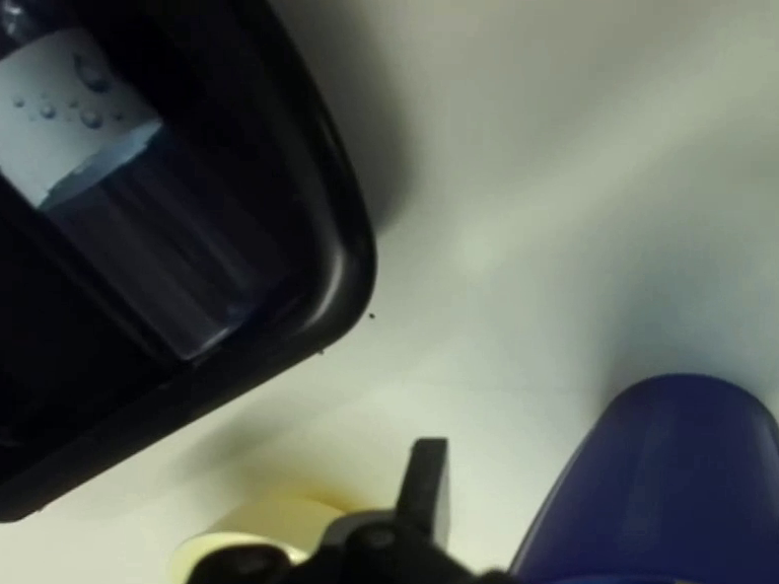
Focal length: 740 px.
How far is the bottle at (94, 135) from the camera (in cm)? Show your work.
True span ≈ 3.5 cm
Opposite edges: (24, 197), (140, 96)
Span in pixels = √((140 - 24)² + (197 - 96)²) = 154 px
Depth = focal length · true span / span in pixels = 740 · 3.5 / 154 = 16.8 cm
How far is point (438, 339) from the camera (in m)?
0.214
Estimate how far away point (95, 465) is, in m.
0.239
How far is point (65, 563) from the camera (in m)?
0.341
